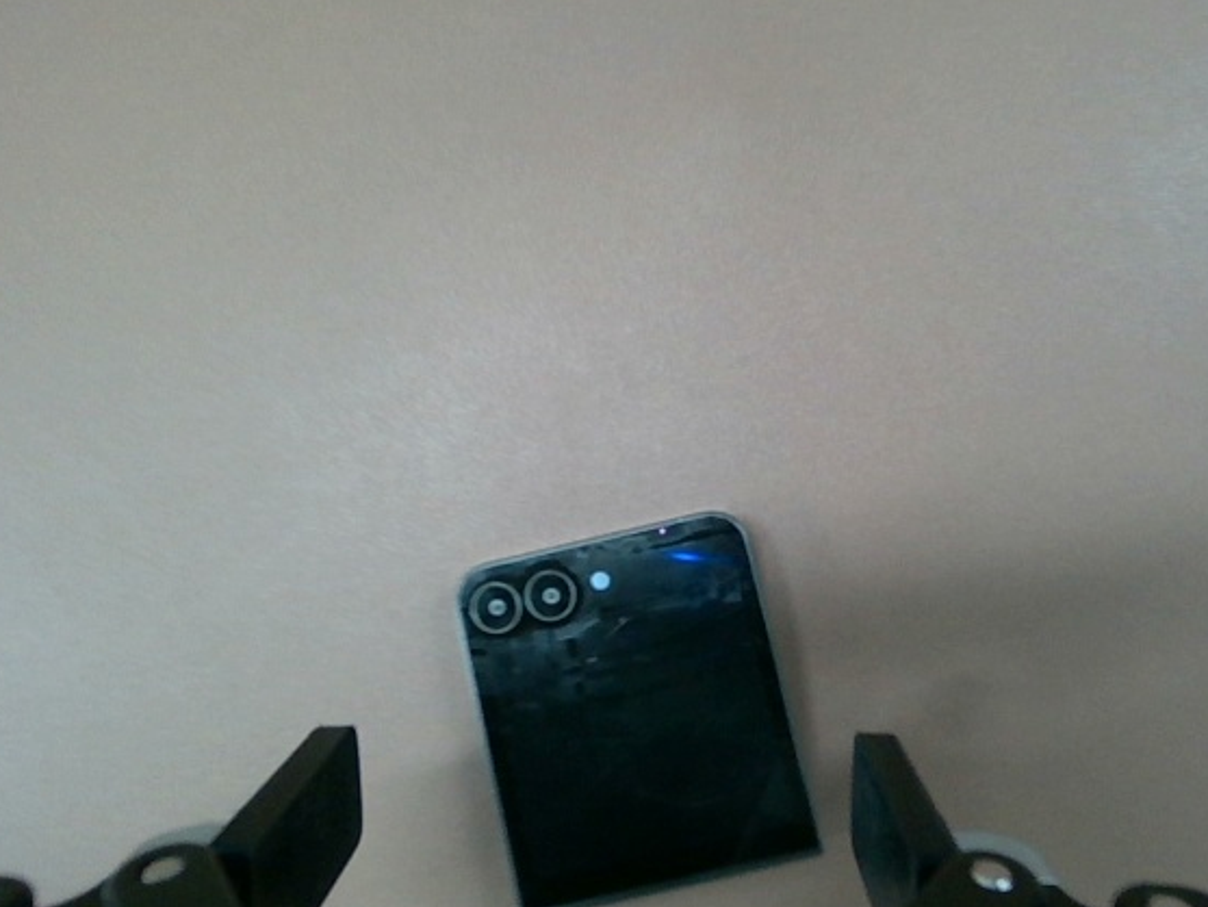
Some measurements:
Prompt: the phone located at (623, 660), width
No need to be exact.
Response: Approximately 3 in.

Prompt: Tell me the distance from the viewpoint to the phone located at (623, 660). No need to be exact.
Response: I'd estimate 8 in.

